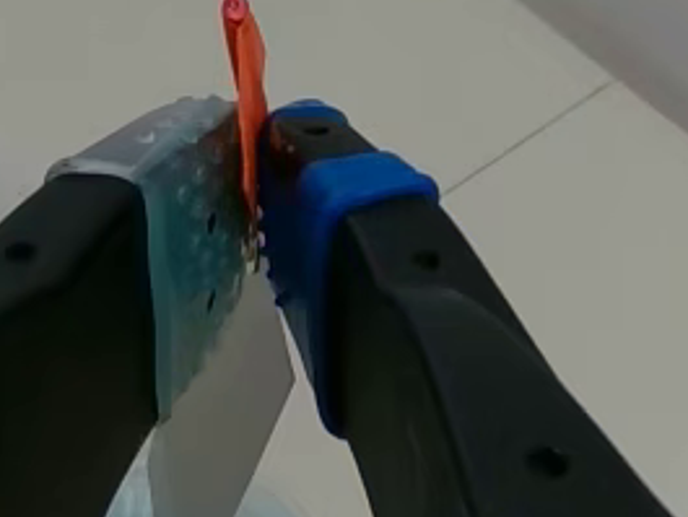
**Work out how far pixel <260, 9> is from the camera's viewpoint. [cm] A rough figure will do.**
56 centimetres

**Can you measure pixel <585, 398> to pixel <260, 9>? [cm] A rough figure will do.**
27 centimetres

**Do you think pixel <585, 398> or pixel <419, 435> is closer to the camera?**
pixel <419, 435>

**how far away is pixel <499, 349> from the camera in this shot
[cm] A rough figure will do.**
8 centimetres

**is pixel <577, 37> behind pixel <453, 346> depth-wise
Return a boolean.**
true

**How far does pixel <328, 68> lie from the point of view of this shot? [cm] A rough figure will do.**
54 centimetres

